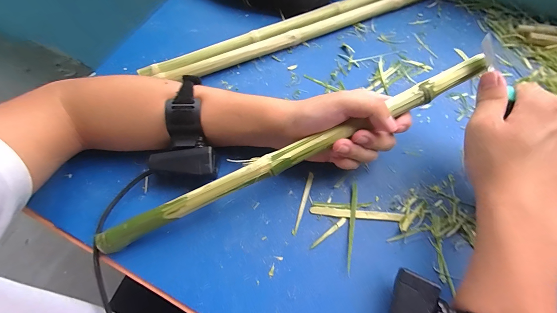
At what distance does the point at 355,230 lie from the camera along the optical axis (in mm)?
281

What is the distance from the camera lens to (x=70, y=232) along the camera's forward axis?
0.287 metres

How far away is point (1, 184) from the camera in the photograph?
8.64 inches

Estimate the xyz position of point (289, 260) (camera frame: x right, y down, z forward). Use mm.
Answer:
(11, 105, 270)

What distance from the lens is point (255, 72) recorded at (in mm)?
386

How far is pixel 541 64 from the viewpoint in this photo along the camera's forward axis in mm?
381

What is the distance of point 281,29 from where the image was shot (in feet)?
1.313

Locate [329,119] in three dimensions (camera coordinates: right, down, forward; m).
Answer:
(0.049, -0.036, 0.256)

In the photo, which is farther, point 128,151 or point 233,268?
point 128,151

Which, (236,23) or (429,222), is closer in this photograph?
(429,222)

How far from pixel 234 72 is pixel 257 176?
19.7 centimetres

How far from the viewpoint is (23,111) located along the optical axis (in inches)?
10.09

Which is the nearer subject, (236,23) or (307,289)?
(307,289)

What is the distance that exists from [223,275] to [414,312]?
0.172 m

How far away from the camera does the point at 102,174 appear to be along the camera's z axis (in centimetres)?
31.4

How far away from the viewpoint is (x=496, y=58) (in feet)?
1.290

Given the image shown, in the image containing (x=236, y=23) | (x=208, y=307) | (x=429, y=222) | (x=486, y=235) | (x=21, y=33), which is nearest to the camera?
(x=486, y=235)

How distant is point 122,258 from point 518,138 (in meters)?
0.376

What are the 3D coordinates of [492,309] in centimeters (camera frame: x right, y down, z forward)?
(15.2, 10.8, 18.9)

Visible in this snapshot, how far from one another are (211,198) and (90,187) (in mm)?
157

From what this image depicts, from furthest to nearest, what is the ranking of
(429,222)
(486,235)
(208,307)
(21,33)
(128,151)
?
(21,33) > (128,151) > (429,222) > (208,307) > (486,235)

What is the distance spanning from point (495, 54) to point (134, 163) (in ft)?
1.721

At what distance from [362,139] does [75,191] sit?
0.321m
